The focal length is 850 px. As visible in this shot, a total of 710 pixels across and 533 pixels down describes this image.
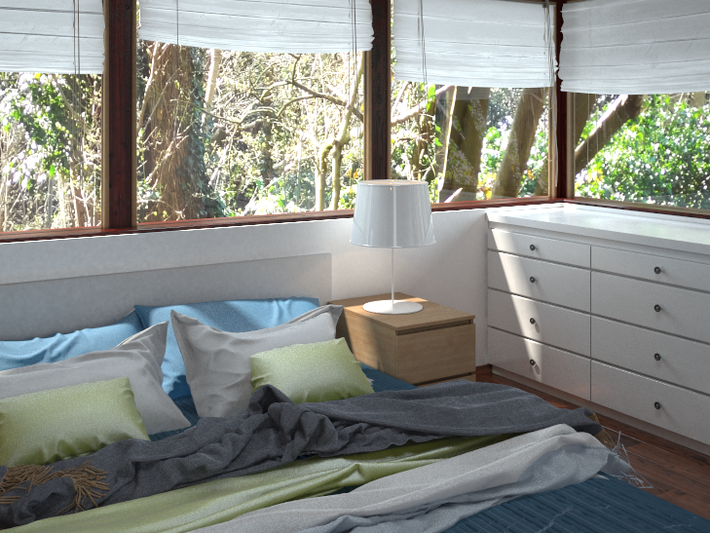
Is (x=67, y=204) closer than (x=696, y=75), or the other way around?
(x=67, y=204)

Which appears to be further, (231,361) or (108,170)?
(108,170)

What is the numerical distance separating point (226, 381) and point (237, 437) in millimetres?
621

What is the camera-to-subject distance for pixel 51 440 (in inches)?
109

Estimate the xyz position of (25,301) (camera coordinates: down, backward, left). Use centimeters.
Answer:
(13, -346, 131)

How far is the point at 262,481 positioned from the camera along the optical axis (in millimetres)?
2555

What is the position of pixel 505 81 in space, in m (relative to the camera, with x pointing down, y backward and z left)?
(-1.06, -4.78, -0.87)

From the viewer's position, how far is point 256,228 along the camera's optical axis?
13.1ft

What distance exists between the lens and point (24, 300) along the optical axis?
3.46 m

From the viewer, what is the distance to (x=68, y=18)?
3.49m

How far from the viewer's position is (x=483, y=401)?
303cm

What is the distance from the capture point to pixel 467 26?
459cm

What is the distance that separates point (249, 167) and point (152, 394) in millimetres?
1319

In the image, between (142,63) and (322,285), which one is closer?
(142,63)

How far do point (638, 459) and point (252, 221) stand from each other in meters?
1.94

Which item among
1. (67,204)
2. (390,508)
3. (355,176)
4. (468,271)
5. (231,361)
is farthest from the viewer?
(468,271)

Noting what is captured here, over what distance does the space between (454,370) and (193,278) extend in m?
1.22

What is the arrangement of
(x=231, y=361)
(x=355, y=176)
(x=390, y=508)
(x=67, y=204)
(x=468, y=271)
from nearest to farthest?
(x=390, y=508)
(x=231, y=361)
(x=67, y=204)
(x=355, y=176)
(x=468, y=271)

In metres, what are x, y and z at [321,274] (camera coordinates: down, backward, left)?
(0.03, -4.16, 0.16)

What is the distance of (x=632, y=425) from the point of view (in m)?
4.03

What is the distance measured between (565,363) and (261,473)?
7.06 feet

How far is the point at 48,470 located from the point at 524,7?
3559mm

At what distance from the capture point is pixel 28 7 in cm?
340
